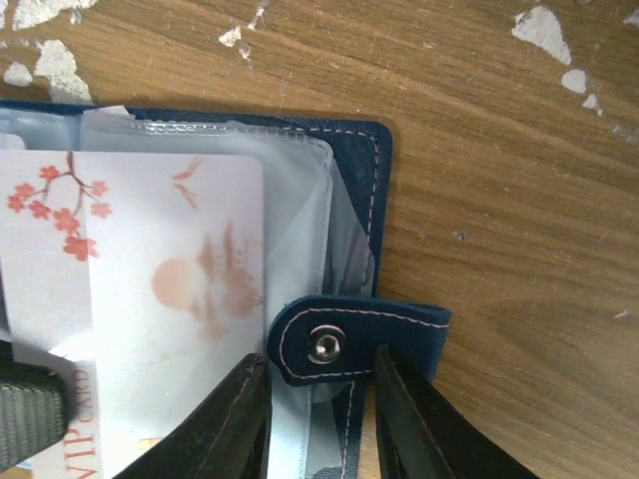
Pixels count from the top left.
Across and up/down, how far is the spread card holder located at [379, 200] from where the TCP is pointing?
13 mm right, 41 mm up
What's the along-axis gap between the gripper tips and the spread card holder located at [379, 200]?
11 mm
